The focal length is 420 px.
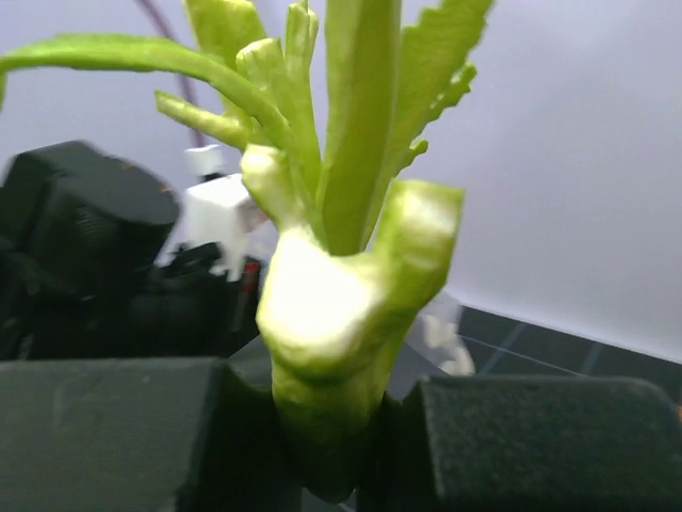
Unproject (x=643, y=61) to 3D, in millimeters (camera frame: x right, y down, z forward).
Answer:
(336, -217, 462)

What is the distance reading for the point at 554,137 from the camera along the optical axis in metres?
0.550

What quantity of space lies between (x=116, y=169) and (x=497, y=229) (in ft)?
1.870

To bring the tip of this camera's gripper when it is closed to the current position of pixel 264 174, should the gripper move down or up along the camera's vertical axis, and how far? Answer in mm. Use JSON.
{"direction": "up", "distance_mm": 32}

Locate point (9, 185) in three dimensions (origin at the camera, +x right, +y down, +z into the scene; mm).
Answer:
(-147, -31, 182)

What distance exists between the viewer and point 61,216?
17.8 cm

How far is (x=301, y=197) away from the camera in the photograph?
72mm

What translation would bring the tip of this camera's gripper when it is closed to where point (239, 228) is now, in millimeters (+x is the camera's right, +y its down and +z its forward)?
(-65, -35, 123)

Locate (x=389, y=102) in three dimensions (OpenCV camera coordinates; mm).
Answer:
(7, -24, 65)

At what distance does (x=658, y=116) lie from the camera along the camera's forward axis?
47.1cm

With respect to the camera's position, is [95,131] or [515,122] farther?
[95,131]

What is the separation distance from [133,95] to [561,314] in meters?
0.811

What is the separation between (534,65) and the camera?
0.534 m

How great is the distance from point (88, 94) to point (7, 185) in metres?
0.625

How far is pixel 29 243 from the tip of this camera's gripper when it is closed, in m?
0.145

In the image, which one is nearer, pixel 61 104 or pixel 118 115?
pixel 61 104

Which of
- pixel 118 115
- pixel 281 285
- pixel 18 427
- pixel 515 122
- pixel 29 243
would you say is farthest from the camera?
pixel 118 115

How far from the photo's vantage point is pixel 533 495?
2.9cm

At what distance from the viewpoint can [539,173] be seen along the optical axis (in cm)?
58.0

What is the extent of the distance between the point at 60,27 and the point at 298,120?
76.2 centimetres

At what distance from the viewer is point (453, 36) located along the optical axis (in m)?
0.075

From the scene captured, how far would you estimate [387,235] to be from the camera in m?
0.060

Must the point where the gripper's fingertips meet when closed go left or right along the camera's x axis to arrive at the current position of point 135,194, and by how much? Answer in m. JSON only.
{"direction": "left", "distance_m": 0.098}

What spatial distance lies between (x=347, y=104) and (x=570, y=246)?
24.28 inches

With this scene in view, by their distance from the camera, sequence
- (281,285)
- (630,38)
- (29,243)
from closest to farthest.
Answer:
1. (281,285)
2. (29,243)
3. (630,38)

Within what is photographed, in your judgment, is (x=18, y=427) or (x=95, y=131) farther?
(x=95, y=131)
